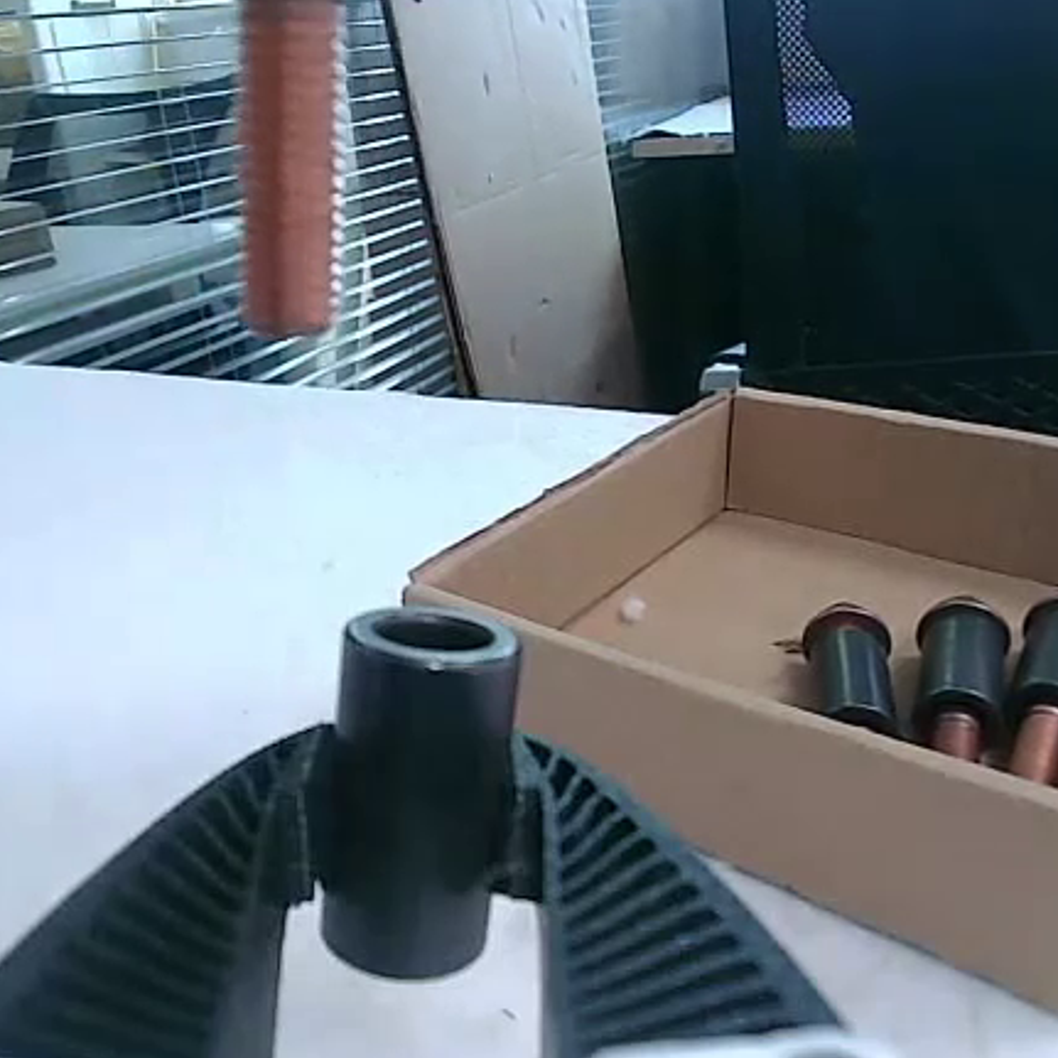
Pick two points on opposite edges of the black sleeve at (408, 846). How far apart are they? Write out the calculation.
Actual span ~ 4.2 cm
Endpoints: (404, 978), (418, 608)
Span in the image = sqrt((418 - 404)**2 + (978 - 608)**2) = 370 px
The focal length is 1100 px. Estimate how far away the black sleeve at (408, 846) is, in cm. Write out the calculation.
Distance = focal length * actual span / span in the image = 1100 * 4.2 / 370 = 12.5 cm
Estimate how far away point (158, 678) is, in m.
0.340
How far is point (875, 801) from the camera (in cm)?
20.2
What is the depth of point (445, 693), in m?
0.116
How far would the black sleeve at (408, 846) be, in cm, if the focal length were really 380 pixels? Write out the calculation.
Distance = focal length * actual span / span in the image = 380 * 4.2 / 370 = 4.3 cm
